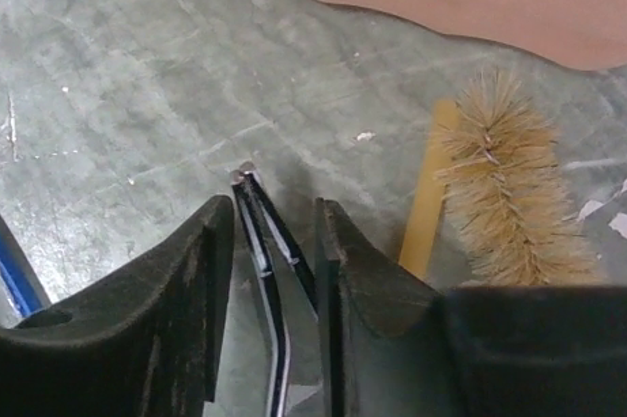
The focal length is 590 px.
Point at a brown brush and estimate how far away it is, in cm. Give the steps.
Position in the image: (506, 198)
Endpoints: (444, 210), (560, 173)
Apparent size = sqrt((560 - 444)**2 + (210 - 173)**2) = 122 px
Real size ~ 3.0 cm
Depth = focal length * real size / apparent size = 590 * 3.0 / 122 = 14.5 cm
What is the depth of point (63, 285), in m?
0.16
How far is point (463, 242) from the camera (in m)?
0.15
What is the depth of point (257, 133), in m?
0.16
